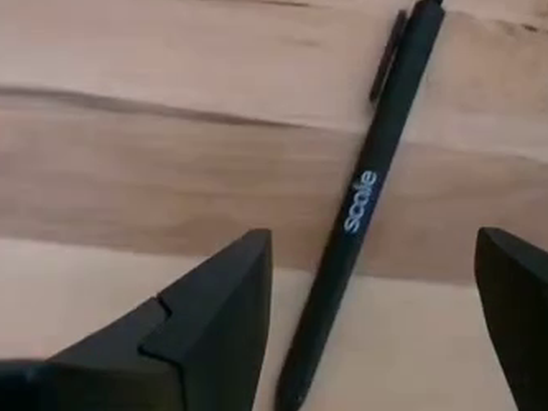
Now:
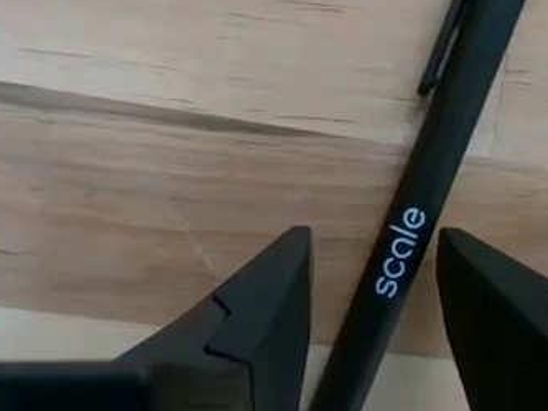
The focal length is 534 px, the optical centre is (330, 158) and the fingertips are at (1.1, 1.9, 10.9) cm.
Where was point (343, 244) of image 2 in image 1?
[321, 199]
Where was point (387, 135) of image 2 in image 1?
[348, 127]
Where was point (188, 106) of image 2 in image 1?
[217, 109]
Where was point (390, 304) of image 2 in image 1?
[353, 237]
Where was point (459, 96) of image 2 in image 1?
[396, 102]
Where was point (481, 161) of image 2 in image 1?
[411, 142]
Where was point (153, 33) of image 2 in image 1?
[194, 61]
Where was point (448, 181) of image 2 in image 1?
[390, 156]
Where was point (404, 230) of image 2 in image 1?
[362, 187]
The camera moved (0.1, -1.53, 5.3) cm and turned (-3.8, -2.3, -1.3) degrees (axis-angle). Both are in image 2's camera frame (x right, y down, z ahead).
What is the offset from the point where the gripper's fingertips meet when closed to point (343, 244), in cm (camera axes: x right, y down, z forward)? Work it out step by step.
Same point in image 1: (321, 199)
Lens distortion: small
Without the rotation = (321, 199) rotated by (3.8, 2.3, 1.3) degrees = (342, 164)
Disparity in y = 164 - 244 = -80 px
Pixels from centre = 164 - 158 = 6 px
Depth = (focal length * move down - pixels from centre * move ahead) / disparity = (534 * (-1.53) - 6 * 5.3) / (-80) = (-817.02 - 31.8) / (-80) = -848.82 / (-80) = 10.6 cm
Right of the camera = (x - centre x) * depth / focal length = (343 - 330) * 10.6 / 534 = 0.3 cm
Down from the camera = (y - centre y) * depth / focal length = (244 - 158) * 10.6 / 534 = 1.7 cm
Offset = (right, down, depth) - fingertips = (0.3, 1.7, 10.6) - (1.1, 1.9, 10.9) = (-0.8, -0.2, -0.3) cm
Would closing now pinch that exact spot? yes
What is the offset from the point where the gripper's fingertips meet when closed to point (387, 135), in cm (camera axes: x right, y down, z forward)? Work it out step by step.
Same point in image 1: (348, 127)
Lens distortion: small
Without the rotation = (348, 127) rotated by (3.8, 2.3, 1.3) degrees = (371, 92)
Disparity in y = 92 - 135 = -43 px
Pixels from centre = 92 - 158 = -66 px
Depth = (focal length * move down - pixels from centre * move ahead) / disparity = (534 * (-1.53) - (-66) * 5.3) / (-43) = (-817.02 - (-349.8)) / (-43) = -467.22 / (-43) = 10.9 cm
Right of the camera = (x - centre x) * depth / focal length = (387 - 330) * 10.9 / 534 = 1.2 cm
Down from the camera = (y - centre y) * depth / focal length = (135 - 158) * 10.9 / 534 = -0.5 cm
Offset = (right, down, depth) - fingertips = (1.2, -0.5, 10.9) - (1.1, 1.9, 10.9) = (0.1, -2.4, 0.0) cm
Would closing now pinch that exact spot? no
